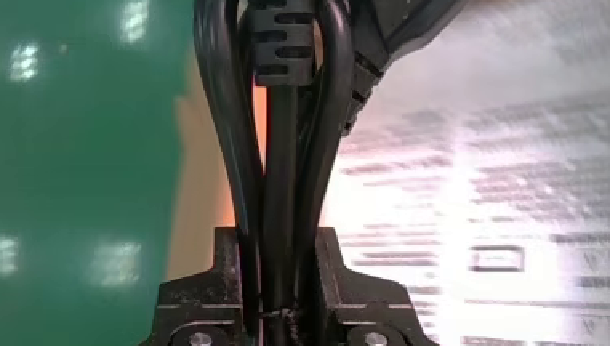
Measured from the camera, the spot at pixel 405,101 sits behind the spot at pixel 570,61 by four centimetres.
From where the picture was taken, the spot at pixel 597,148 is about twenty-two centimetres away.
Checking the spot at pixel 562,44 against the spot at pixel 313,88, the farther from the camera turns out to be the spot at pixel 562,44.
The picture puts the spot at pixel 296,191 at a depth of fifteen centimetres.
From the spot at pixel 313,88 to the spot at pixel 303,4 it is two centimetres.
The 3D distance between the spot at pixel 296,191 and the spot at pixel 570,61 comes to twelve centimetres.
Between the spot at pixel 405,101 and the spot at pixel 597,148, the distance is seven centimetres.
